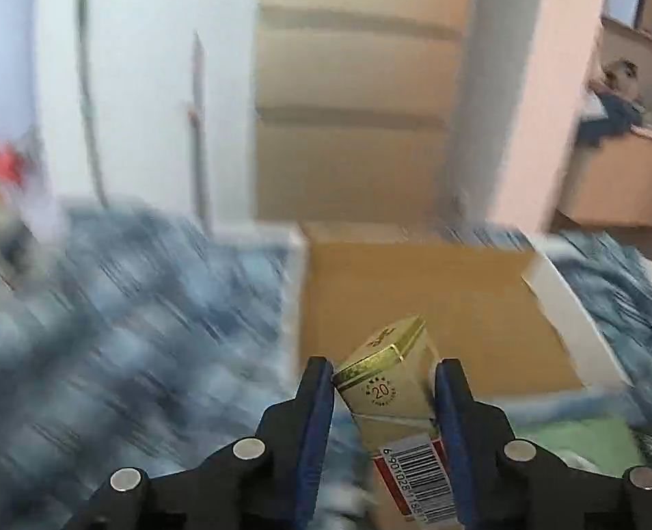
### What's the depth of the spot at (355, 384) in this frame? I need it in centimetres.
10.5 cm

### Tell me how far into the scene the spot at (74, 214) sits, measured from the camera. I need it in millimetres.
379 mm

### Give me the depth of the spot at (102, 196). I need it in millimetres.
1566 mm

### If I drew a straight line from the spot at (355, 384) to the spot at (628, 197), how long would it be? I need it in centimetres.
171.4 cm

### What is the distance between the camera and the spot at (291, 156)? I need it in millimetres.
1063 mm

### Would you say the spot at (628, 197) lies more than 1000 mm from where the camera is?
Yes

